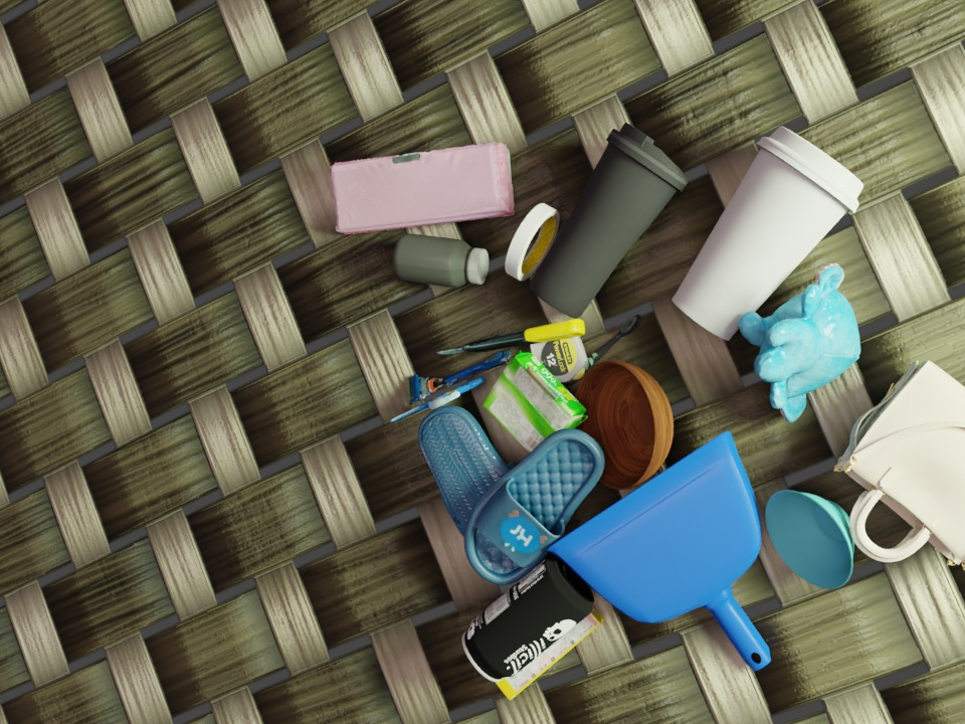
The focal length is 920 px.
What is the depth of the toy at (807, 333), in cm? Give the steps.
Opposite edges: (755, 372), (855, 314)
Physical size: about 12.5 cm
Size in the image = sqrt((855 - 755)^2 + (372 - 314)^2) = 116 px
Distance = focal length * physical size / size in the image = 920 * 12.5 / 116 = 99.1 cm
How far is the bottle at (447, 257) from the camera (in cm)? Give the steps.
Opposite edges: (393, 256), (489, 267)
Physical size: about 11.8 cm
Size in the image = sqrt((489 - 393)^2 + (267 - 256)^2) = 97 px
Distance = focal length * physical size / size in the image = 920 * 11.8 / 97 = 111.9 cm
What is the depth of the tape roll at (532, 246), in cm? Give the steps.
Opposite edges: (551, 206), (510, 276)
Physical size: about 9.6 cm
Size in the image = sqrt((551 - 510)^2 + (276 - 206)^2) = 81 px
Distance = focal length * physical size / size in the image = 920 * 9.6 / 81 = 109.0 cm
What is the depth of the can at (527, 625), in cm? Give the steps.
Opposite edges: (474, 668), (582, 578)
Physical size: about 16.3 cm
Size in the image = sqrt((582 - 474)^2 + (668 - 578)^2) = 141 px
Distance = focal length * physical size / size in the image = 920 * 16.3 / 141 = 106.4 cm
